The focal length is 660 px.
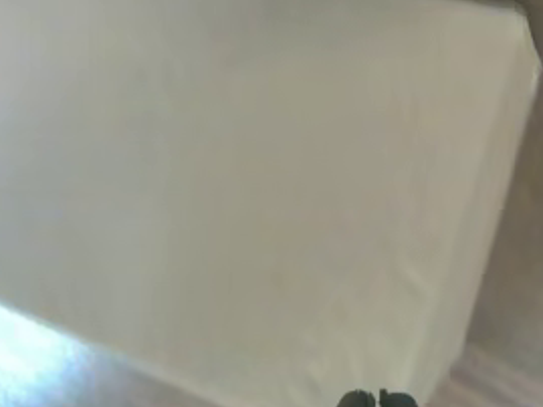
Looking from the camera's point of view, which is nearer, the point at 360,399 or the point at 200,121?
the point at 360,399

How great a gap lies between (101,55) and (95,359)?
201mm

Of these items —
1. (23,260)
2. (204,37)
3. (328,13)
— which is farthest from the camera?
(23,260)

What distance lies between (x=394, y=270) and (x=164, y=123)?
96 millimetres

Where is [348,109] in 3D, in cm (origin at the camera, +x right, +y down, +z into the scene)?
(2.4, -2.9, 20.2)

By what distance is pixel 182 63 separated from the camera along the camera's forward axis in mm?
230

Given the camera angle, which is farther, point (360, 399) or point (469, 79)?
point (469, 79)

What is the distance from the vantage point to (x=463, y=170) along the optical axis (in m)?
0.186

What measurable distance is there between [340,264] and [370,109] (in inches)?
1.93

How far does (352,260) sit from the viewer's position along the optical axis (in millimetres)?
203

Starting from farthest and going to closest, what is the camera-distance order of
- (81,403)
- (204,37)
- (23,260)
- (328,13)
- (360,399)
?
(81,403), (23,260), (204,37), (328,13), (360,399)

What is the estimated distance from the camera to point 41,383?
40.5cm

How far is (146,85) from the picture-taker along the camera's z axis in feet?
0.779

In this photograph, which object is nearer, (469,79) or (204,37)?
(469,79)

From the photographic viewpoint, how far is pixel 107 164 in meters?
0.246

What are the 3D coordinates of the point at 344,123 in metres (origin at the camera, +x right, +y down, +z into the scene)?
(0.023, -0.025, 0.203)

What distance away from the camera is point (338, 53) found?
0.665 feet

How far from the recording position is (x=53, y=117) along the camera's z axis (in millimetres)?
257

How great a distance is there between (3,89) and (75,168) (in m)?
0.045

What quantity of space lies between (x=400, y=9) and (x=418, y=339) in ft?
0.327

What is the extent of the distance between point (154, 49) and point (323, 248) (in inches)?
3.65

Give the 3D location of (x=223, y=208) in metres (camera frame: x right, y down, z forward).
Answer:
(-0.015, 0.002, 0.225)

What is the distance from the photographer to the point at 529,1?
27.0 cm
